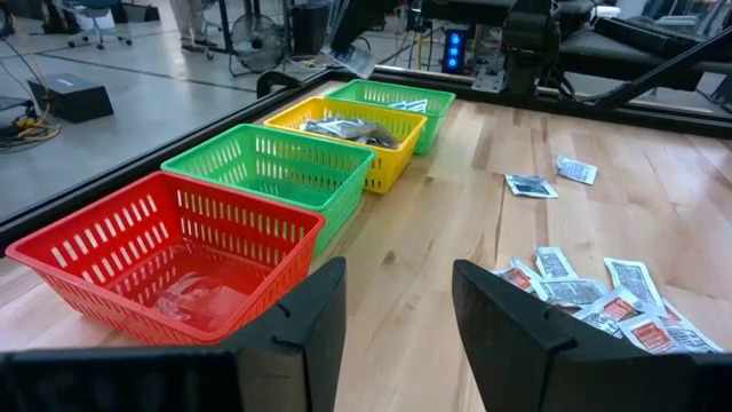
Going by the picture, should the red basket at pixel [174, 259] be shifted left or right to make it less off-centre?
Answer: Right
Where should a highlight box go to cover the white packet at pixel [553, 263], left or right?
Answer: Right
